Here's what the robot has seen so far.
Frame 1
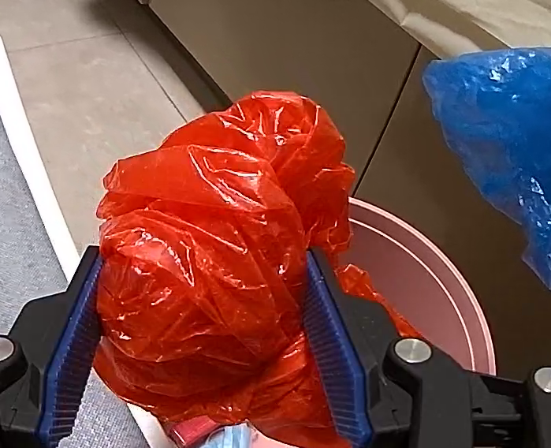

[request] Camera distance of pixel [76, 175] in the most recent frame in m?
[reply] 0.685 metres
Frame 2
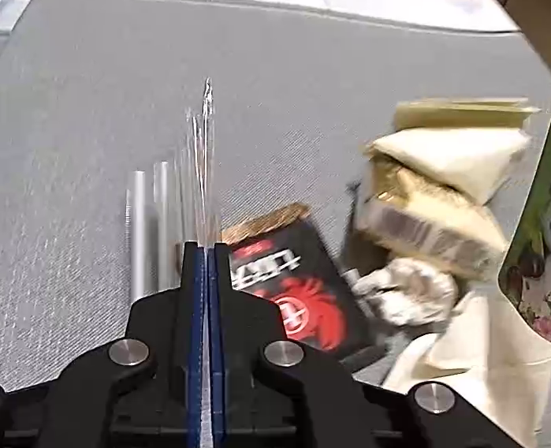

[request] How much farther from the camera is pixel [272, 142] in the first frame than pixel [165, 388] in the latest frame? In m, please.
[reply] 0.031 metres
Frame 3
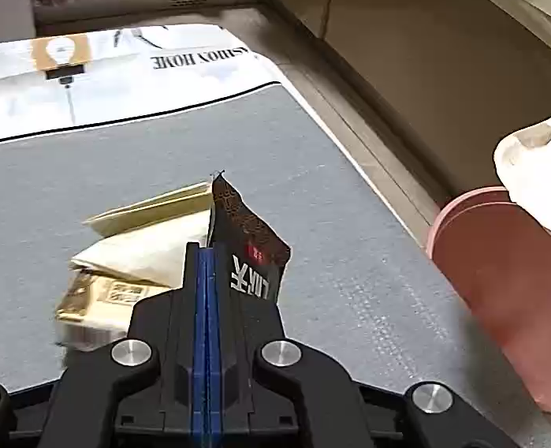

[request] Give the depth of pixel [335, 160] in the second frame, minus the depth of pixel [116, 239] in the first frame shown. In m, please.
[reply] 0.173 metres
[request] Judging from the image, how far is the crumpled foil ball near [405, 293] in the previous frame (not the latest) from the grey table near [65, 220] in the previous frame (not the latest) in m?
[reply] 0.160 metres
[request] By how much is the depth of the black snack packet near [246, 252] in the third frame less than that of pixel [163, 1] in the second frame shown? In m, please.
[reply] 0.183 metres
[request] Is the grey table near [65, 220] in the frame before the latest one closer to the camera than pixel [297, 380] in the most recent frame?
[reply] nope
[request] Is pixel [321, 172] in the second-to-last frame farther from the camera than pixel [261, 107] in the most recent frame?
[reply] nope
